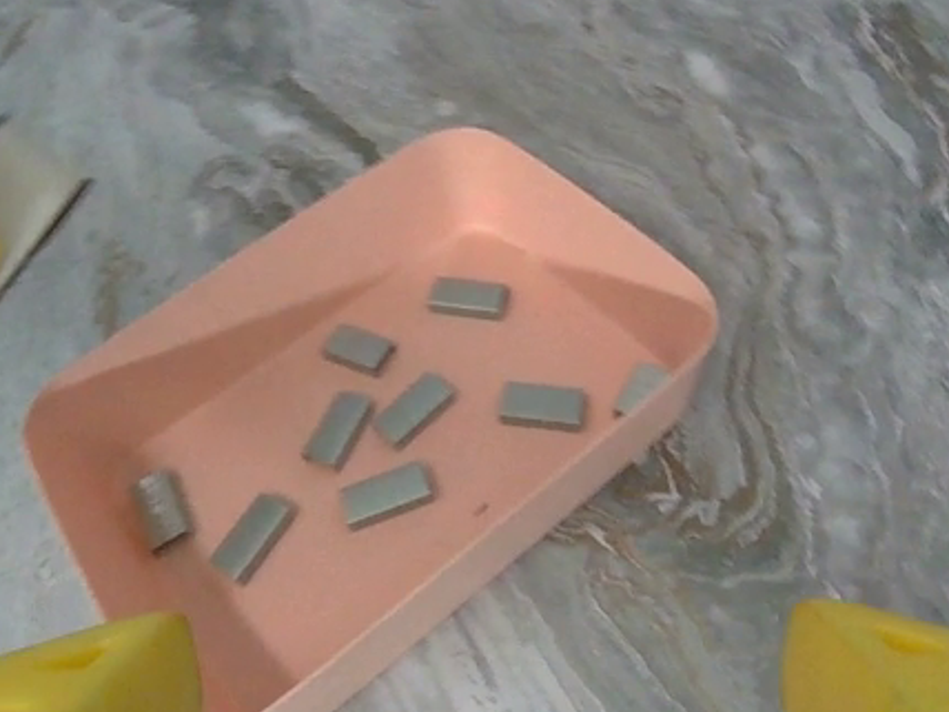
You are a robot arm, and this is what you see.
Measured at the fingertips, my distance to the salmon-pink tray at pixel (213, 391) is 22.8 cm.
